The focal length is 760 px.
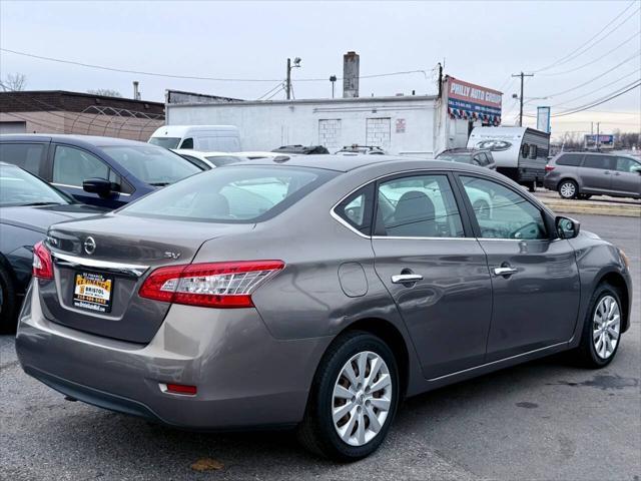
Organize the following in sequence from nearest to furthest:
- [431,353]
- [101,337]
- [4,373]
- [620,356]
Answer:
[101,337] → [431,353] → [4,373] → [620,356]

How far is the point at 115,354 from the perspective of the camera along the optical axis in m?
3.57

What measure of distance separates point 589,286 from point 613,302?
0.53 m

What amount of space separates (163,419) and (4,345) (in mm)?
3168

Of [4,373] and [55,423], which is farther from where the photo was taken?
[4,373]

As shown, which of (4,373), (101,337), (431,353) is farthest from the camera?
(4,373)

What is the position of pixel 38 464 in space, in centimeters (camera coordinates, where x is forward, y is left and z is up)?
(384, 142, -113)

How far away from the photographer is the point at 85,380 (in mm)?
3680

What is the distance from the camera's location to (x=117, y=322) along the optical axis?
11.9 feet

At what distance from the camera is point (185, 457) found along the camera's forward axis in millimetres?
4004

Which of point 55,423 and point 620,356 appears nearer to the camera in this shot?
point 55,423

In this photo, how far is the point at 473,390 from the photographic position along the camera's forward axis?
547 centimetres

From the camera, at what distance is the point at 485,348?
189 inches

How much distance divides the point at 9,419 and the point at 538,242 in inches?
144

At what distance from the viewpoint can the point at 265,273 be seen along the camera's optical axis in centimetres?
358

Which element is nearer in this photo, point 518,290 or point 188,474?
point 188,474

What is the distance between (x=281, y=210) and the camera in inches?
156

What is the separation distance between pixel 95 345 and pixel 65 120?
38570mm

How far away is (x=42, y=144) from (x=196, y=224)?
588cm

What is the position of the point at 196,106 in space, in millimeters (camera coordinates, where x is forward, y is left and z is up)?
(35406, 5753, 6219)

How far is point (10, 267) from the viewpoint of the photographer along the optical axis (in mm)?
6250

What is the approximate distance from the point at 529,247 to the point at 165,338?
9.28 feet

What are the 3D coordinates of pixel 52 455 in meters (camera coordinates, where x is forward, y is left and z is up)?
(3.96, 1.39, -1.12)
